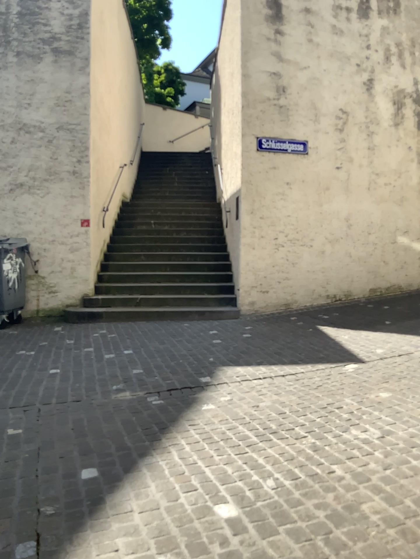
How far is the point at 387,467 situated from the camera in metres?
2.44

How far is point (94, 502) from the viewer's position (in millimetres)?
2164

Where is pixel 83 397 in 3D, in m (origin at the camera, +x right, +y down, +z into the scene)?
(-1.05, 0.99, 3.81)

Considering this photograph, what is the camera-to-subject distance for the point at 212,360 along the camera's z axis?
4965 mm

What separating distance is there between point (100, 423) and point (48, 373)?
1.61 m

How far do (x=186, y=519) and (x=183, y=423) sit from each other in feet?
3.81

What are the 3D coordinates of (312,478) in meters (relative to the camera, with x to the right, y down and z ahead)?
(0.52, 1.02, 2.36)

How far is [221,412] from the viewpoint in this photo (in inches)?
133

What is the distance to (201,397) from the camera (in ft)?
12.3

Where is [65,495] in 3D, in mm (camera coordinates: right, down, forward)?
(-702, 1054, 2236)

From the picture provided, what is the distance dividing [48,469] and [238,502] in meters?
1.08

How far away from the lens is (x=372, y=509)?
2092mm

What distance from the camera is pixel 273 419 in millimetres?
3184

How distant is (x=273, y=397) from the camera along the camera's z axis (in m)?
3.66

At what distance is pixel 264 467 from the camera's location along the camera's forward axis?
249cm
